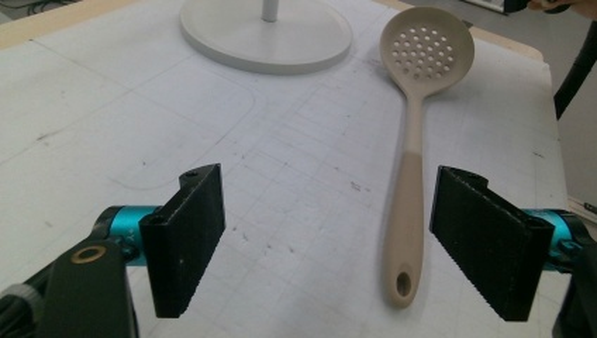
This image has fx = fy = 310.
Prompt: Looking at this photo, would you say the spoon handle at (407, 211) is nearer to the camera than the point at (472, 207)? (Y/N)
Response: N

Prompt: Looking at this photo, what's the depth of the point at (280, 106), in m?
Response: 0.284 m

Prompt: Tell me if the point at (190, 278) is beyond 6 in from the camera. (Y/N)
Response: N

